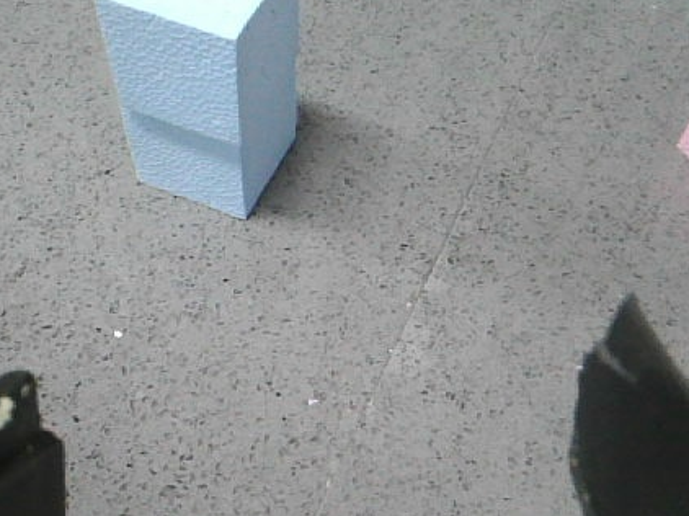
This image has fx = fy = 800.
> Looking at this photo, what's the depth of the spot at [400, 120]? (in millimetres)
Somewhere near 423 millimetres.
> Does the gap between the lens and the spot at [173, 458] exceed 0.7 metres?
No
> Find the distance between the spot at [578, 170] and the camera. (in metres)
It's about 0.410 metres away.
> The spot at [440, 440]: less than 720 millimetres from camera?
Yes
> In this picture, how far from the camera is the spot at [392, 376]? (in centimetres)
Estimated at 34.2 centimetres.
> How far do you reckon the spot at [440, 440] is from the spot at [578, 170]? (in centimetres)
The distance is about 16.2 centimetres.
